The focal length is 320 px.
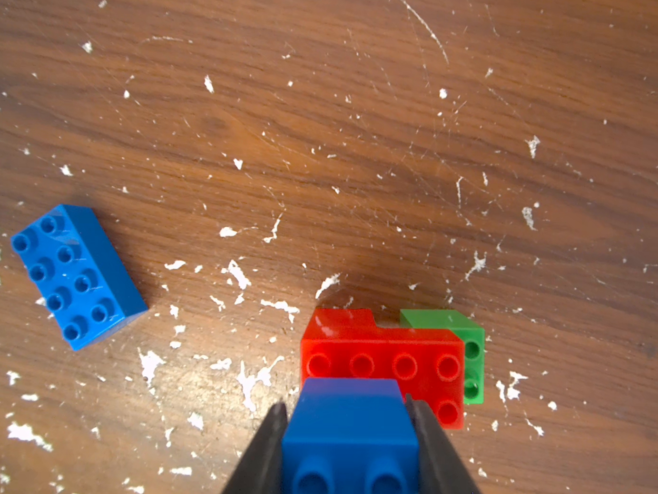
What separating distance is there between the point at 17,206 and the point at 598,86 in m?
0.34

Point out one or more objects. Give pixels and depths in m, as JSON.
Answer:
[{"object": "small blue brick", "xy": [348, 442], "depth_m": 0.073}, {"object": "red brick", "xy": [381, 364], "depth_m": 0.123}]

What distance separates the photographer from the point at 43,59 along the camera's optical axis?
189mm

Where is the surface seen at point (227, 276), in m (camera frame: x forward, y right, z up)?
(0.185, -0.057, -0.016)

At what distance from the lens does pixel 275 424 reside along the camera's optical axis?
0.08 meters

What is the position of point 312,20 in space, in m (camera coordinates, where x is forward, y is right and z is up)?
(0.181, -0.009, 0.120)

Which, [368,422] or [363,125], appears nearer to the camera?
[368,422]

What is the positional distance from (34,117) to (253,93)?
129mm

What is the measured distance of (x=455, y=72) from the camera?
0.18m

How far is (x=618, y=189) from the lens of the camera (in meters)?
0.17

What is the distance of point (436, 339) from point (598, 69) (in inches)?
6.81

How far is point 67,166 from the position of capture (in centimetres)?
18.9

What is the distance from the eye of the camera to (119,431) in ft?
0.62

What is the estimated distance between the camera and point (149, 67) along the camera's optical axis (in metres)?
0.19

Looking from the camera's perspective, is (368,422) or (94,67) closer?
(368,422)

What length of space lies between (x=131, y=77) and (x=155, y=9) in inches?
1.53

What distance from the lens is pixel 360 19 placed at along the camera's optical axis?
17.9cm
